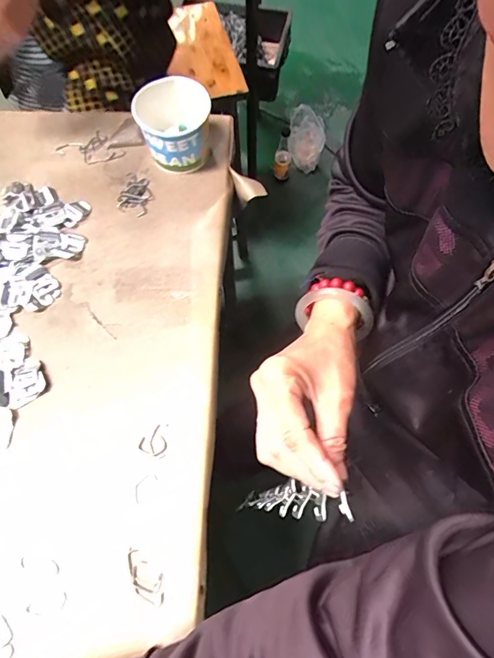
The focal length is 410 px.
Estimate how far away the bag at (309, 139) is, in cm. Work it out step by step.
Edge pixels: (309, 106), (303, 173)
Real size ≈ 23.0 cm
Apparent size = sqrt((309 - 303)^2 + (173 - 106)^2) = 67 px
Depth = focal length * real size / apparent size = 410 * 23.0 / 67 = 140.7 cm
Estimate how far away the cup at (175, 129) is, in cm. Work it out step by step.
Edge pixels: (172, 75), (172, 172)
Real size ≈ 12.5 cm
Apparent size = 172 - 75 = 97 px
Depth = focal length * real size / apparent size = 410 * 12.5 / 97 = 52.8 cm
